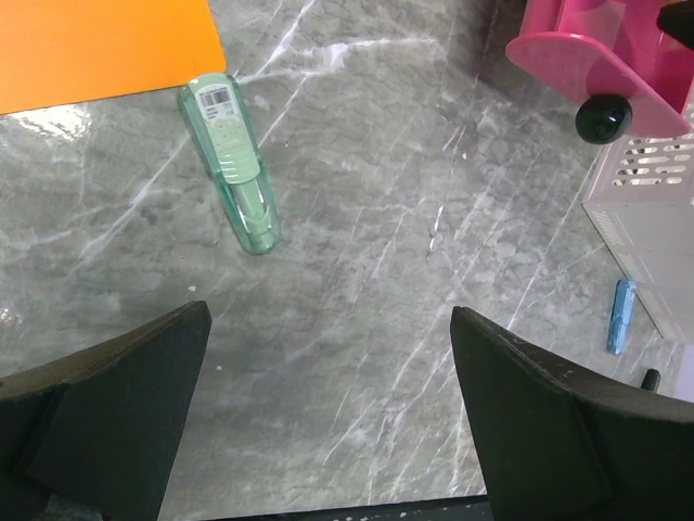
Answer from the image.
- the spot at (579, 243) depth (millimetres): 417
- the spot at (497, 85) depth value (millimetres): 318
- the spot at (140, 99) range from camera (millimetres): 183
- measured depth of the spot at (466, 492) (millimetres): 354
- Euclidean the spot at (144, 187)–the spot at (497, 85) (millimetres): 262
